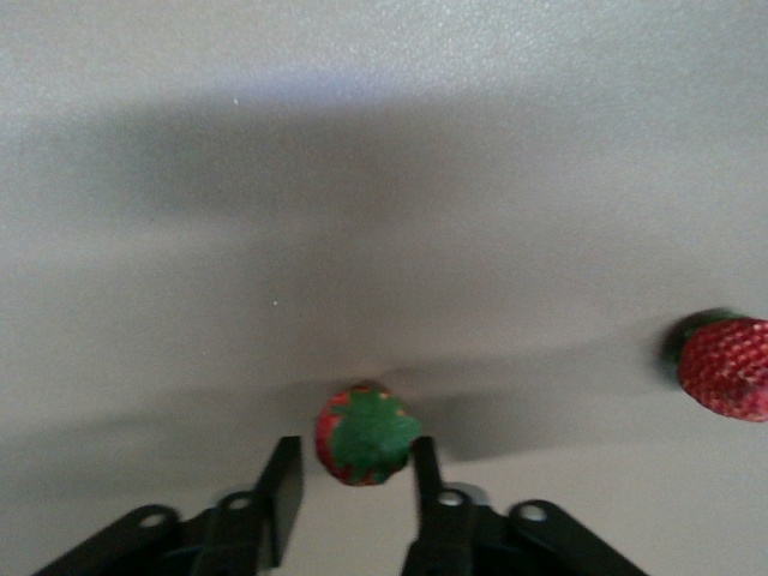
Q1. open gripper how much for the strawberry at (366, 432)? Tell me briefly.
A1. Maybe 30 mm.

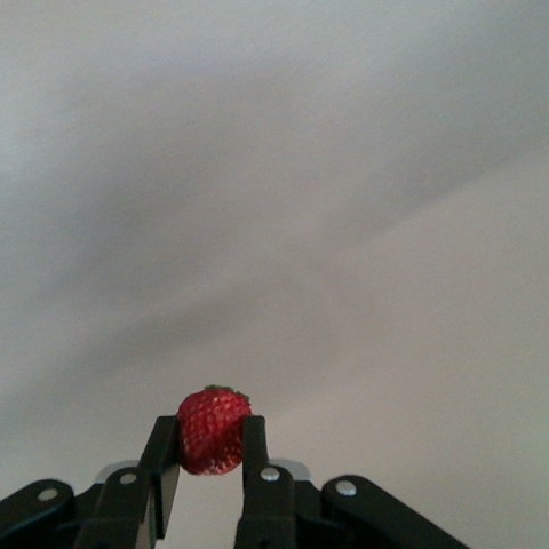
Q2. open gripper how much for the red strawberry at (212, 412)? Tell me briefly.
A2. Maybe 21 mm.

